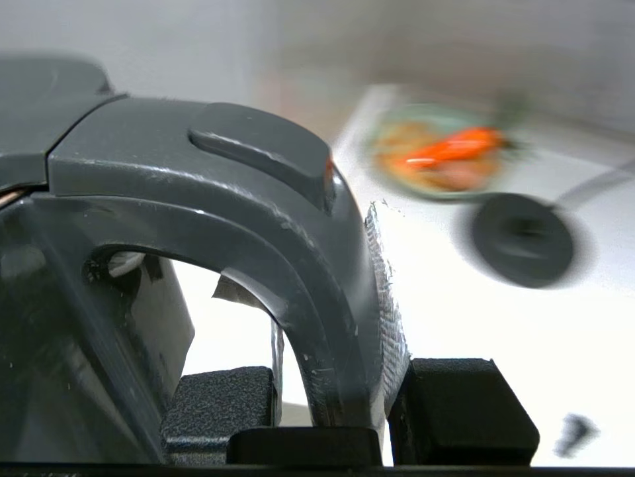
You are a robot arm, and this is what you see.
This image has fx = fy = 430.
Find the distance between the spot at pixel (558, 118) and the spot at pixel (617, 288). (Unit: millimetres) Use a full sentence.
In the real scene, the spot at pixel (558, 118) and the spot at pixel (617, 288) are separated by 260 millimeters, point to point.
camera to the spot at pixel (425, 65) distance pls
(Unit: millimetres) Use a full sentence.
Seen from the camera, the spot at pixel (425, 65) lies at a depth of 661 millimeters.
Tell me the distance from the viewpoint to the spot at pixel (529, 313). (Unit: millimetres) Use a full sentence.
The spot at pixel (529, 313) appears at a camera distance of 492 millimeters.
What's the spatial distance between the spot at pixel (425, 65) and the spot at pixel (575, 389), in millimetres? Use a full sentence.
Measured point to point, the spot at pixel (425, 65) and the spot at pixel (575, 389) are 474 millimeters apart.
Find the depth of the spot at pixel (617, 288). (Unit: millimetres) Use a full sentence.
The spot at pixel (617, 288) has a depth from the camera of 519 millimeters.
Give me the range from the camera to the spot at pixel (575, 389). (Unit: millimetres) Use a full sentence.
Relative to the camera, the spot at pixel (575, 389) sits at a depth of 440 millimeters.
